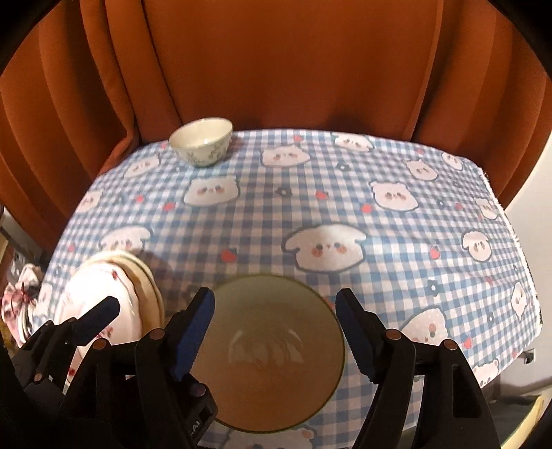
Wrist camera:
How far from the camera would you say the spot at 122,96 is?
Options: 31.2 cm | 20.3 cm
31.2 cm

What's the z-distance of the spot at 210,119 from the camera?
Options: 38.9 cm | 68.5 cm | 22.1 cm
38.9 cm

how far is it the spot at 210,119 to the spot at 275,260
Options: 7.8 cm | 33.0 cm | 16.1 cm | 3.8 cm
33.0 cm

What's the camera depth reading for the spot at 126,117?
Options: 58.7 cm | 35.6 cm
35.6 cm

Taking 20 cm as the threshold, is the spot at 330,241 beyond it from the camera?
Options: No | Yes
Yes

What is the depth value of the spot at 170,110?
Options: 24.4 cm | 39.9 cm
39.9 cm

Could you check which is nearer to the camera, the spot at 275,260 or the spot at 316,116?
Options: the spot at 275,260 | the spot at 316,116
the spot at 275,260

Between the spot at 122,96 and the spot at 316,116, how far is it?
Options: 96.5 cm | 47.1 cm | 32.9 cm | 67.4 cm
47.1 cm

